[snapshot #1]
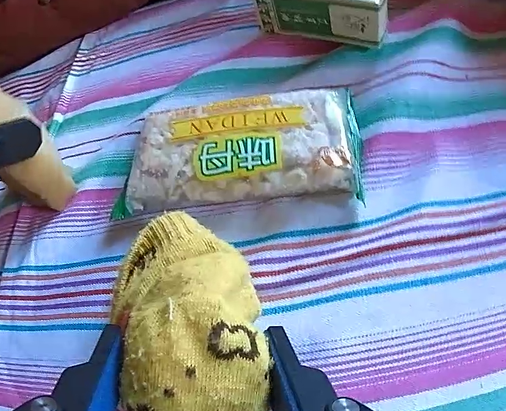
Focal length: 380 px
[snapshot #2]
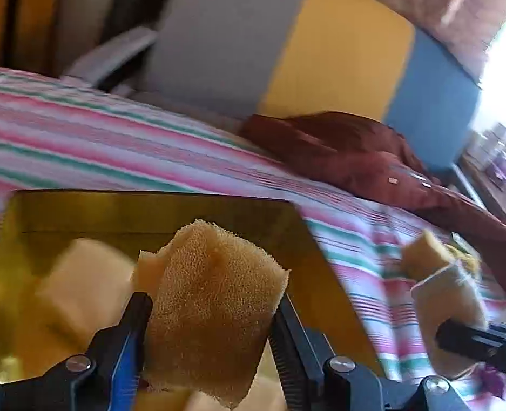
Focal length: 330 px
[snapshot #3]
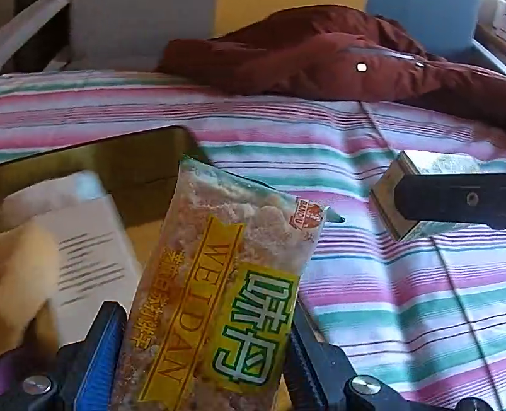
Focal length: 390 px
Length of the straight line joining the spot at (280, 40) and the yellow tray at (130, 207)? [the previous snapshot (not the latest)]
Approx. 0.818 m
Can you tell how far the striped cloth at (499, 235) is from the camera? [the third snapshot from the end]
Approx. 0.134 m
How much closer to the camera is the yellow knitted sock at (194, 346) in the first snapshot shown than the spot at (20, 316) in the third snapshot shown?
0.044 m
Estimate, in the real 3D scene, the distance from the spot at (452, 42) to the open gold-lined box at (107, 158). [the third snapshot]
Approx. 1.061 m
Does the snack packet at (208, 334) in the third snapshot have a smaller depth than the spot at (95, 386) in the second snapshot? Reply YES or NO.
NO
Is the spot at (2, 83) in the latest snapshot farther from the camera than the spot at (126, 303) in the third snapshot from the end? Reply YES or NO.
YES
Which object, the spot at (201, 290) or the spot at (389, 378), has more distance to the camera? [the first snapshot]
The spot at (389, 378)
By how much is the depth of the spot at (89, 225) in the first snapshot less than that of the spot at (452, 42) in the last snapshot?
0.780 m
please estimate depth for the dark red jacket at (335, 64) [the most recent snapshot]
Approx. 0.420 m
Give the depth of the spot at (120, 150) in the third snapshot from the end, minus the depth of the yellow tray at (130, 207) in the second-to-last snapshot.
-0.093 m
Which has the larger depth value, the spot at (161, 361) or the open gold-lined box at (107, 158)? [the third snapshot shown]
The open gold-lined box at (107, 158)
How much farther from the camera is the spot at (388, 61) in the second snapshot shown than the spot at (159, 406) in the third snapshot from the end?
0.851 m
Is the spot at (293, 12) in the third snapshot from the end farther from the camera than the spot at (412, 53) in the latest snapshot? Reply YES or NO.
NO
